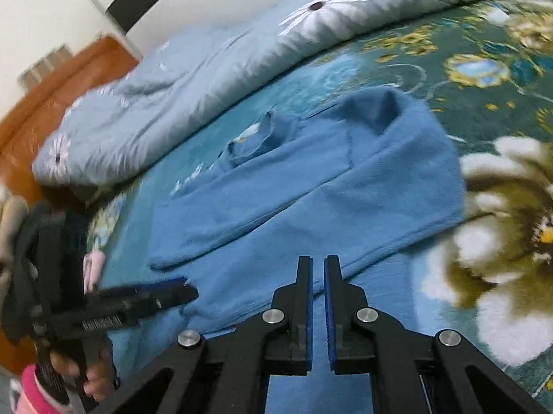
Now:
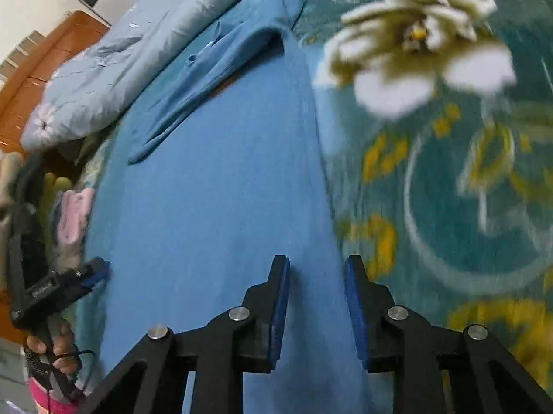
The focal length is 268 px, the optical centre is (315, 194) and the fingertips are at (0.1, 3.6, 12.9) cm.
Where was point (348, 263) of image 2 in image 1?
out of view
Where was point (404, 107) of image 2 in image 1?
[527, 356]
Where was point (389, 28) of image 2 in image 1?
[513, 215]
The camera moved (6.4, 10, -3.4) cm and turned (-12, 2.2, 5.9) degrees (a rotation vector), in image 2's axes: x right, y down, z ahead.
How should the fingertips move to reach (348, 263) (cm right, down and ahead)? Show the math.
Match in image 1: out of view, so can't triangulate
Depth ≈ 11.2 cm
Right of the camera = (x - centre x) × depth / focal length = (348 - 315) × 11.2 / 268 = 1.4 cm
Down from the camera = (y - centre y) × depth / focal length = (263 - 194) × 11.2 / 268 = 2.9 cm
Offset = (right, down, depth) - fingertips = (1.4, 2.9, 11.2) - (0.1, 3.6, 12.9) = (1.3, -0.7, -1.7) cm
Would closing now pinch that exact spot? maybe
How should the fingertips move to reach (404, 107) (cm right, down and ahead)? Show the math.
Match in image 1: (527, 356)
Lens distortion: too large to triangulate
Depth ≈ 13.9 cm
Right of the camera ≈ 5.0 cm
Down from the camera ≈ -4.9 cm
Offset = (right, down, depth) - fingertips = (5.0, -4.9, 13.9) - (0.1, 3.6, 12.9) = (4.9, -8.5, 1.0) cm
Would closing now pinch that exact spot? no
